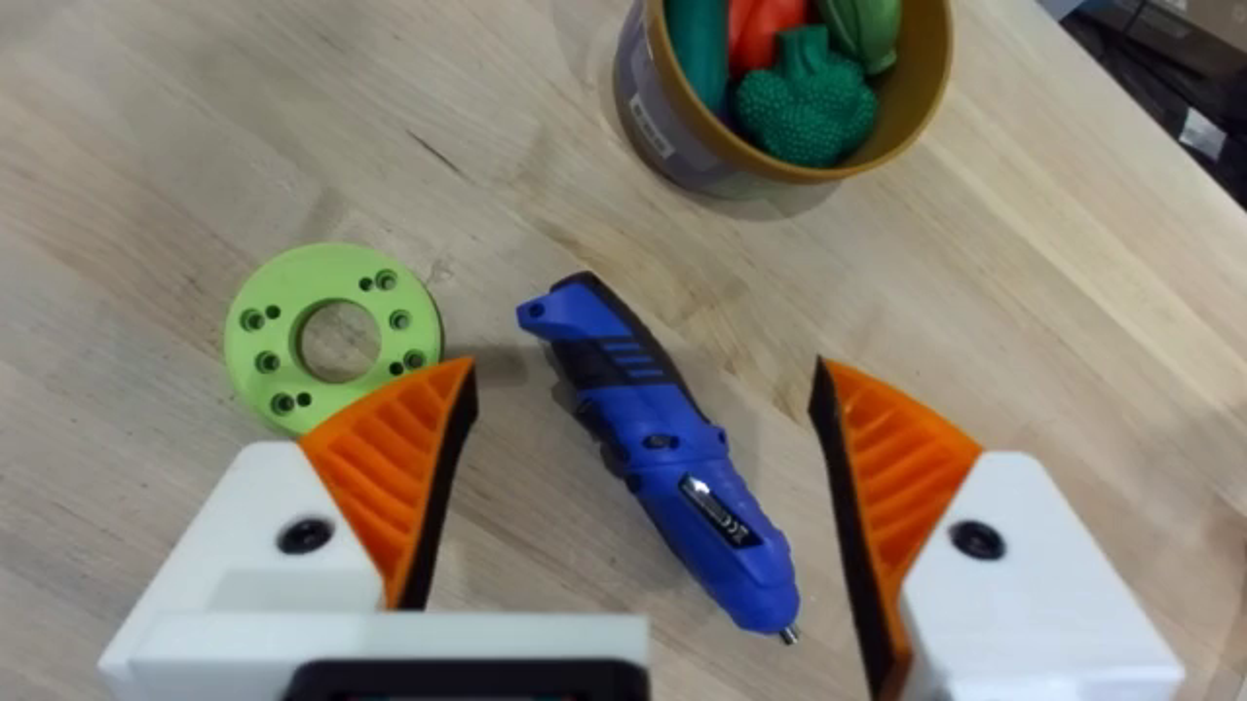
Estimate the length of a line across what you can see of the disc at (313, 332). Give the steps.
True size ≈ 8.5 cm
Endpoints: (231, 376), (415, 278)
Apparent size = √((415 − 231)² + (376 − 278)²) = 208 px
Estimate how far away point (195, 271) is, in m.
0.310
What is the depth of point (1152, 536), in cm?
44.0
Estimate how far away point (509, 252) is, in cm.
34.5
